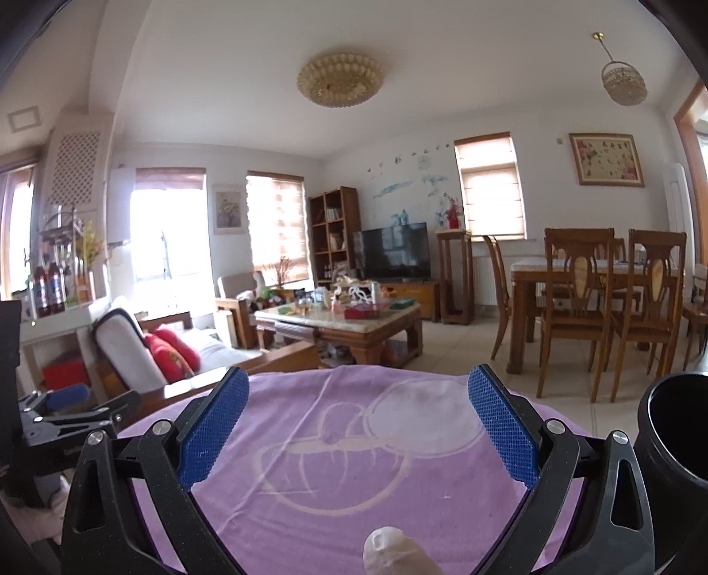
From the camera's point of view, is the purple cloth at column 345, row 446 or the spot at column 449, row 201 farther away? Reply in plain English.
The spot at column 449, row 201 sits farther back.
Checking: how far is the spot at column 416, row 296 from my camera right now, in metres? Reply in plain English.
Around 3.34m.
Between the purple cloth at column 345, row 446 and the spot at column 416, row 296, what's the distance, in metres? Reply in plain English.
Around 3.18m, point to point.
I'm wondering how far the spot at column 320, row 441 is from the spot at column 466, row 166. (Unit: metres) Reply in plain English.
Roughly 3.77m in a straight line.
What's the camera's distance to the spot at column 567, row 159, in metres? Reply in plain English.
Roughly 2.21m.
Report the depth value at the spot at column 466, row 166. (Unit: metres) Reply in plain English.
Approximately 3.15m.
